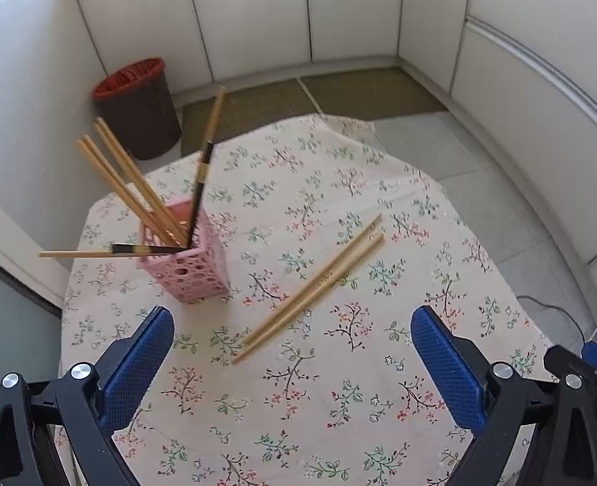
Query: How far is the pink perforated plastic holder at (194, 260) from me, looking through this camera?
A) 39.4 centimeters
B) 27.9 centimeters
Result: B)
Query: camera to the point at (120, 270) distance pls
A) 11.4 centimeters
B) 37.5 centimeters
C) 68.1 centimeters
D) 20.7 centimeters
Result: B)
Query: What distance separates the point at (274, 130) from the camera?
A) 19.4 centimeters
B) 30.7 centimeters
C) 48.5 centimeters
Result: C)
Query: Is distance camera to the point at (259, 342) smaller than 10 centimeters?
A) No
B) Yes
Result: A)
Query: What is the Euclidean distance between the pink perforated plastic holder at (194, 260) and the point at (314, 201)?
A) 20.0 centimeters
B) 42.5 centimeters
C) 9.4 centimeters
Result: A)
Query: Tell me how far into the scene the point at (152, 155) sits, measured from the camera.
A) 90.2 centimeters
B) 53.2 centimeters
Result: A)
